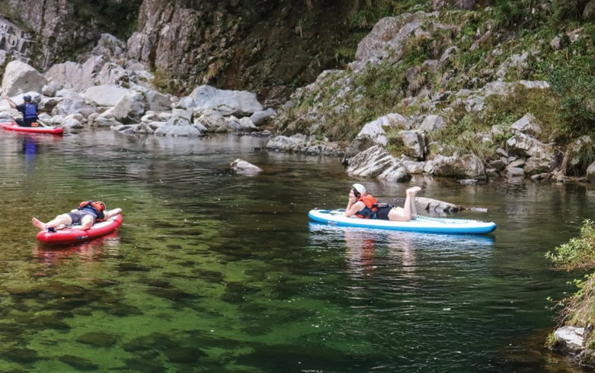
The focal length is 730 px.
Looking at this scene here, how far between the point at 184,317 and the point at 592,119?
15730 mm

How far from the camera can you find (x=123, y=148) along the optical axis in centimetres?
2618

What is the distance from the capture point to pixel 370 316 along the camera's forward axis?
7795 mm

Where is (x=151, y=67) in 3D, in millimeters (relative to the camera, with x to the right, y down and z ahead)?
(-8863, -7201, 44288)

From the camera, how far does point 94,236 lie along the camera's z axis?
11.3 meters

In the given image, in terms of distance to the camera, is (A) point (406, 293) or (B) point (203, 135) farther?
(B) point (203, 135)

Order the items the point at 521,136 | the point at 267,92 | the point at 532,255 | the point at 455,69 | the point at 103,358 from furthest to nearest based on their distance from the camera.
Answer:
the point at 267,92 > the point at 455,69 > the point at 521,136 > the point at 532,255 > the point at 103,358

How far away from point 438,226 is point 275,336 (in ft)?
19.8

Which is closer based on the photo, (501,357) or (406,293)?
(501,357)

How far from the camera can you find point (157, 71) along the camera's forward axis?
43854mm

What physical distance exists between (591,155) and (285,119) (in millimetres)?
15957

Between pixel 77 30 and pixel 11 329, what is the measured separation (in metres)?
44.2

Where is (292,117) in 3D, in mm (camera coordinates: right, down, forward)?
(-202, -3049, 32202)

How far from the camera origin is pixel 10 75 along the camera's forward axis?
41.4m

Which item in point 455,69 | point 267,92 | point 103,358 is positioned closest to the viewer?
point 103,358

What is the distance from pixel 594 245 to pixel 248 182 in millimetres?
12208

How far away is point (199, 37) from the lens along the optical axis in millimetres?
44202

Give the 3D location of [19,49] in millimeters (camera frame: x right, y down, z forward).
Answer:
(-17845, -8752, 46827)

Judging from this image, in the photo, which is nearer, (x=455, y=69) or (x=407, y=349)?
(x=407, y=349)

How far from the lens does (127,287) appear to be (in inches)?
344

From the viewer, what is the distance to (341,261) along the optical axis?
1043 cm

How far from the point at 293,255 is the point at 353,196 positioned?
2.92 metres

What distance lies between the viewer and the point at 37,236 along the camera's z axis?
35.3 feet
